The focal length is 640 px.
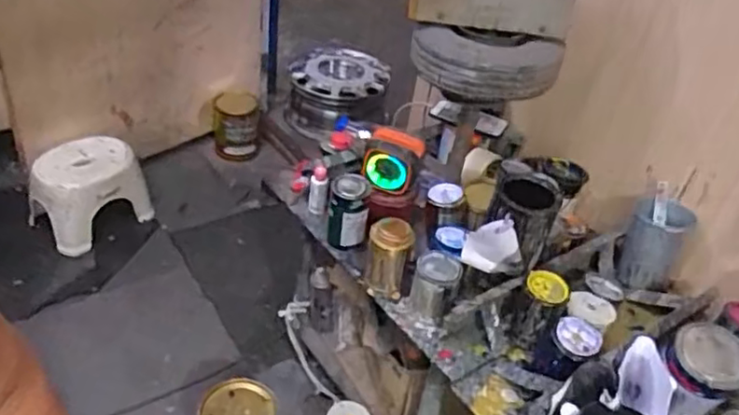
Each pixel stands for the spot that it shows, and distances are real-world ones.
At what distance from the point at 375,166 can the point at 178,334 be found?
0.837 metres

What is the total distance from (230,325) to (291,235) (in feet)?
1.344

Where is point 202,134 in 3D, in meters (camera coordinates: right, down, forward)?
(-0.603, -0.262, 2.289)

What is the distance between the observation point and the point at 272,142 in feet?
8.178

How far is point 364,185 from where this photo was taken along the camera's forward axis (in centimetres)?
115.7

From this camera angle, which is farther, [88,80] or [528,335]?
[88,80]

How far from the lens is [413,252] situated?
3.848 ft

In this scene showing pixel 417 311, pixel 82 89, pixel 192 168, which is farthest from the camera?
pixel 192 168

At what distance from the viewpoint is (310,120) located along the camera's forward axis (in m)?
2.525

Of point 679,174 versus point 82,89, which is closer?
point 679,174

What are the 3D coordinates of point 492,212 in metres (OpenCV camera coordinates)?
(0.193, 0.007, 1.016)

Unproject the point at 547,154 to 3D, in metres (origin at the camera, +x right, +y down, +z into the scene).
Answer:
(0.392, -0.117, 1.428)

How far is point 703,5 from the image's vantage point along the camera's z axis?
112.0 centimetres

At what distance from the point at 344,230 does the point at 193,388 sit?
2.281ft

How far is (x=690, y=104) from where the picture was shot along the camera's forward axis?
3.946 feet

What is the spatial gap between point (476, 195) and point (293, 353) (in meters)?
0.680

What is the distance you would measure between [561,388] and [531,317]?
149mm

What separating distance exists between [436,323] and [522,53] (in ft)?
1.493

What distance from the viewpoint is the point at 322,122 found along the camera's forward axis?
8.276ft

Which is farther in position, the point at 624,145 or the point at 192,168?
the point at 192,168

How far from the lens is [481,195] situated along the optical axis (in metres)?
1.234

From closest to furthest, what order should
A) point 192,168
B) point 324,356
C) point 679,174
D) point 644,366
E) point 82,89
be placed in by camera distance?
point 644,366 < point 679,174 < point 324,356 < point 82,89 < point 192,168

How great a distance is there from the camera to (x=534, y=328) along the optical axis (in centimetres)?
102.8
